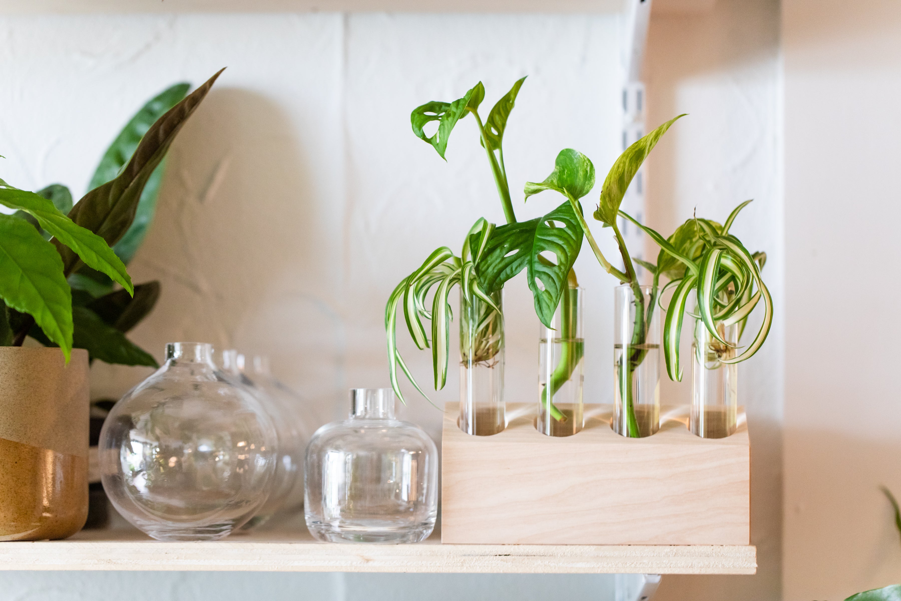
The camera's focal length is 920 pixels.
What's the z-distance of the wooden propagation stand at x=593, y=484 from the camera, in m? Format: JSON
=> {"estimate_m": 0.646}
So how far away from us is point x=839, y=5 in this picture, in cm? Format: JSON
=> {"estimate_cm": 84.0}
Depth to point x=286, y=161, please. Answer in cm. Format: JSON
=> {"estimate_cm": 85.5}
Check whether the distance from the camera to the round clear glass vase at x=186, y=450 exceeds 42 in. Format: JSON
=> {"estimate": false}
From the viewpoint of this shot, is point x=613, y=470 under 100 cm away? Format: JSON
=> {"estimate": true}
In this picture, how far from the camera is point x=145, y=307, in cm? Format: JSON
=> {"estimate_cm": 82.5}
